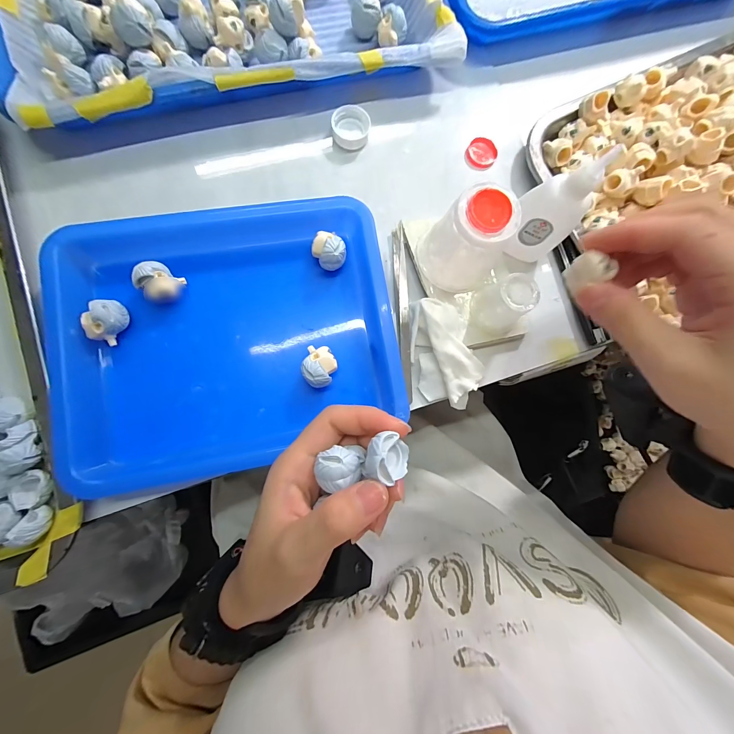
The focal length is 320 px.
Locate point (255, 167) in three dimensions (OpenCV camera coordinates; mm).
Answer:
(-87, -156, 254)

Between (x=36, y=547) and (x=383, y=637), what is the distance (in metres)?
0.216

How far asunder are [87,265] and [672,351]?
350 mm

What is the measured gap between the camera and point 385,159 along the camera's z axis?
269mm

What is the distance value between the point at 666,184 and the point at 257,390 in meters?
0.336

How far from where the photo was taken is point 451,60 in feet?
0.844

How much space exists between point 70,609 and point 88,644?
0.091m

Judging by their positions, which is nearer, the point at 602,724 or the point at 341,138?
the point at 602,724

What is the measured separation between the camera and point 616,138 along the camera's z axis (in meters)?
0.264

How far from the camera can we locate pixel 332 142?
26.5 cm

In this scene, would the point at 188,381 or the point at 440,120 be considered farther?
the point at 440,120

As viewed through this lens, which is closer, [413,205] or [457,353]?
[457,353]

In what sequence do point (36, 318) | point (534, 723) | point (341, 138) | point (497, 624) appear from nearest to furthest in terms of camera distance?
point (534, 723) → point (497, 624) → point (36, 318) → point (341, 138)

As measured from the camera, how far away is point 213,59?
0.239 m

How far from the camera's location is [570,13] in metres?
0.279

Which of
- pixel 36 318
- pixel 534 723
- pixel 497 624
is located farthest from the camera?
pixel 36 318

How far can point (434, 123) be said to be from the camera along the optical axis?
10.80 inches

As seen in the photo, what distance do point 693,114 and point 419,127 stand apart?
206 millimetres

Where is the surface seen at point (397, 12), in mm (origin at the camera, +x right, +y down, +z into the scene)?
(24, -279, 256)

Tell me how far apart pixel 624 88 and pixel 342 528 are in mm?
383

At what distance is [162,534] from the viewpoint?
0.789m

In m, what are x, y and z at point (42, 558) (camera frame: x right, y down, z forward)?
(-0.194, 0.114, 0.194)

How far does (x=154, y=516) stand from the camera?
0.784 m
